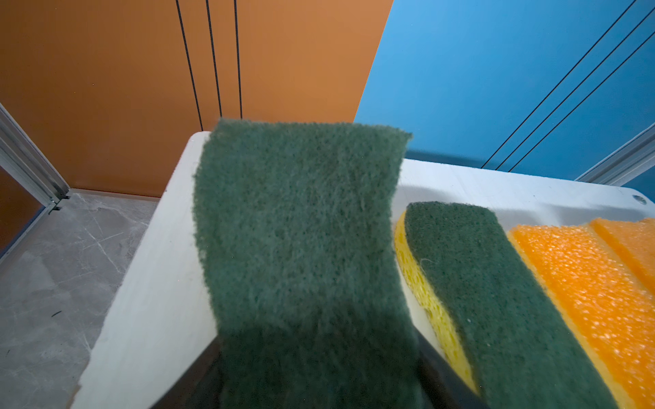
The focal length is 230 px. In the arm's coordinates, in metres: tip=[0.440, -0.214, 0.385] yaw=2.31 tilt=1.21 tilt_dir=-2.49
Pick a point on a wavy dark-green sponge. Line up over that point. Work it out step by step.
Wavy dark-green sponge: pixel (530, 364)
Where the gripper would land: (307, 346)
Gap right in the image: about 0.092 m
Gap up in the image: about -0.008 m
Image right, in the arm's axes = (cos(yaw), sin(yaw)) = (cos(2.31), sin(2.31)) = (-0.674, 0.739)
Image up, in the arm's axes = (-sin(yaw), cos(yaw)) = (-0.739, -0.674)
Move = gap right * image right + gap up * image up = 0.092 * (-0.674, 0.739) + (-0.008) * (-0.739, -0.674) = (-0.056, 0.073) m
New position = tip + move = (0.440, -0.214) + (-0.056, 0.073) = (0.384, -0.141) m
Distance to move = sqrt((-0.056)^2 + 0.073^2) = 0.092 m
Lined up before moving (within 0.02 m)? 0.092 >= 0.02, so no
